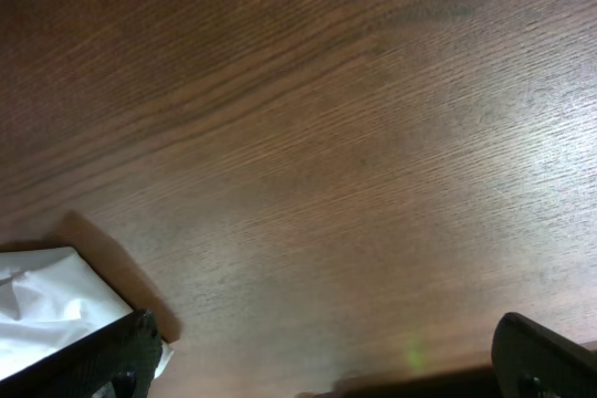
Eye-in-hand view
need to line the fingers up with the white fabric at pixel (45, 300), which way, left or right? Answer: Left.
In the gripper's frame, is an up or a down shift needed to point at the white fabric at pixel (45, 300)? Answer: Down.
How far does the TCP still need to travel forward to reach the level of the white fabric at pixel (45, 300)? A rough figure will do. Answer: 14 cm.
